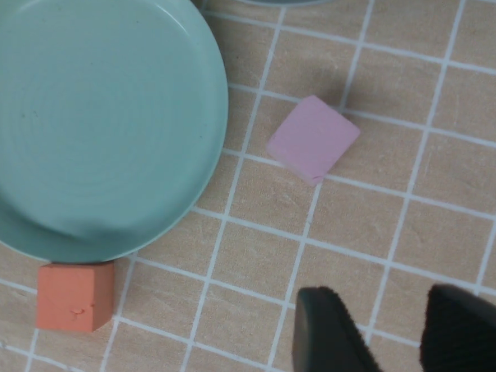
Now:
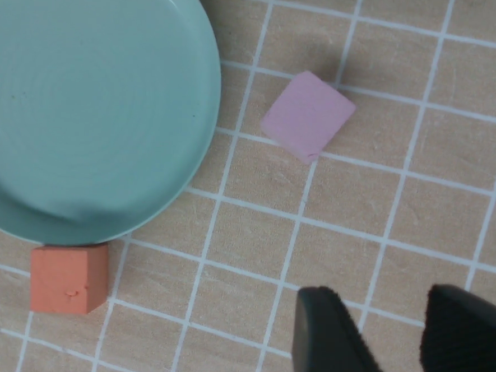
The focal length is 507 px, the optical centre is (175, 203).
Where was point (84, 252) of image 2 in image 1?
[91, 270]
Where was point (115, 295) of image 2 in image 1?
[120, 313]
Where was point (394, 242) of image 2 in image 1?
[398, 264]
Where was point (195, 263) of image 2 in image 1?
[201, 282]
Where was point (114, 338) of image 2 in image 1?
[119, 356]
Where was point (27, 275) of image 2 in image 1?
[34, 292]
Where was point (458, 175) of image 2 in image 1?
[462, 199]
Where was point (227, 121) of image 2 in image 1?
[234, 143]
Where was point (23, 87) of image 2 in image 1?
[33, 107]
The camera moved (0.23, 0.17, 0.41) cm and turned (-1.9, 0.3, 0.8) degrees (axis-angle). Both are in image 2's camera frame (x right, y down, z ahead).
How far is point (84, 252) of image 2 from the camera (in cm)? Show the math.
In image 1: (91, 270)
Lens distortion: small
With the camera's turn undone = (91, 270) rotated by (1.9, -0.3, -0.8) degrees = (89, 254)
Parallax in x = 89 - 84 = 5 px, too small to triangulate
Depth ≈ 28.4 cm
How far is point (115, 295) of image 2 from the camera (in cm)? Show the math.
In image 1: (120, 313)
Lens distortion: small
With the camera's turn undone = (120, 313) rotated by (1.9, -0.3, -0.8) degrees = (119, 296)
Parallax in x = 119 - 115 = 4 px, too small to triangulate
Depth ≈ 31.7 cm
